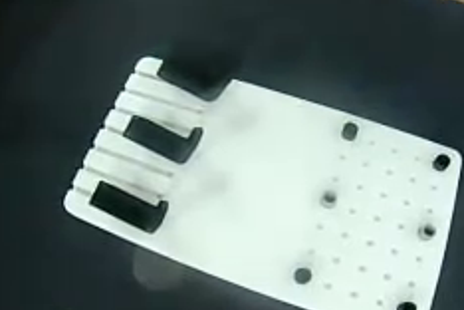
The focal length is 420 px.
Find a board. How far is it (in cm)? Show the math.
Pixel: (274, 183)
Opposite edges: (236, 285), (299, 98)
Span in pixels = √((299 − 236)² + (285 − 98)²) = 197 px
Physical span ≈ 15.8 cm
Depth = focal length × physical span / span in pixels = 420 × 15.8 / 197 = 33.7 cm
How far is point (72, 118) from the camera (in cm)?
36.0
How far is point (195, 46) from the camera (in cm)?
37.9
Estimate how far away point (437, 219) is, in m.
0.300
